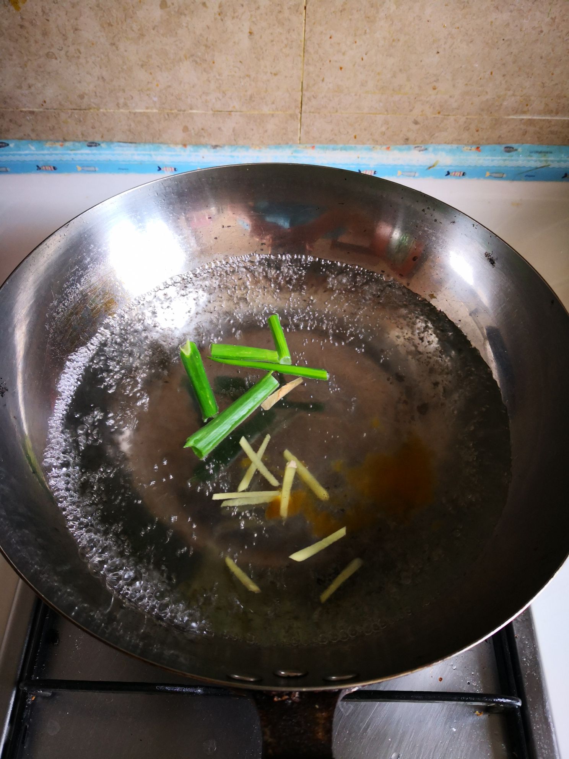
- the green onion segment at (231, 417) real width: 0.9 cm
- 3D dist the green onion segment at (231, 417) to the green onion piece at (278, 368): 3.6 cm
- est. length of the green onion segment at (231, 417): 4.8 cm
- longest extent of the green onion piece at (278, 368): 5.5 cm
